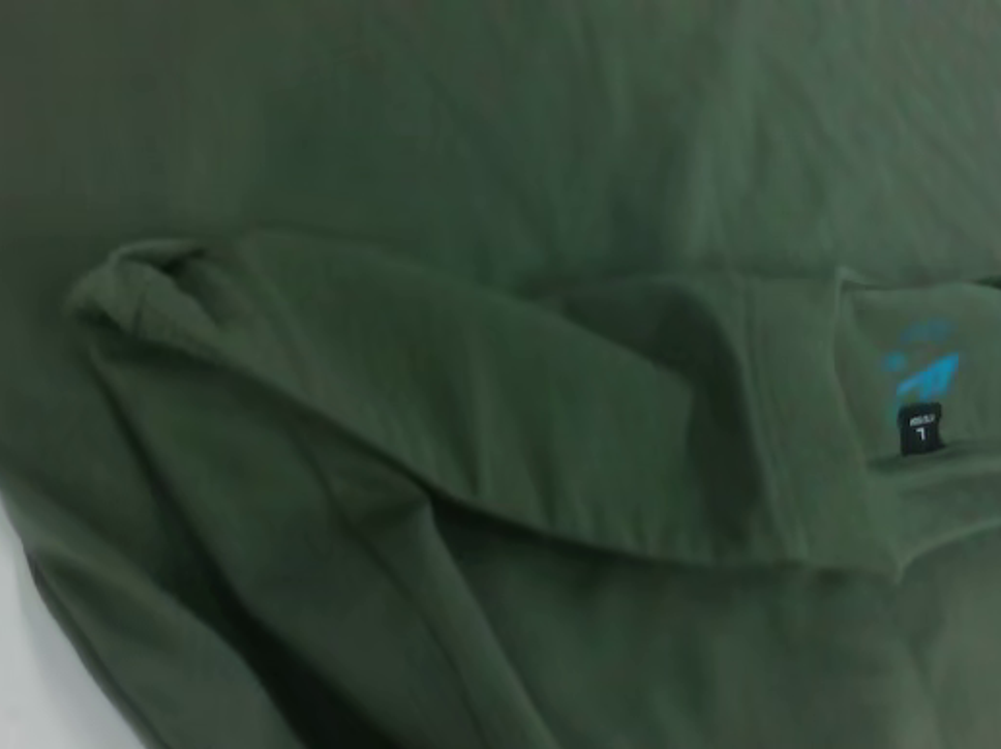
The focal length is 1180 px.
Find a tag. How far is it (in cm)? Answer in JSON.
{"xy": [922, 430], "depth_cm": 35.5}
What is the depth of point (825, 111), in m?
0.387
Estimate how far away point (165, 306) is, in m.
0.242
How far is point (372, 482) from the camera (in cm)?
25.5
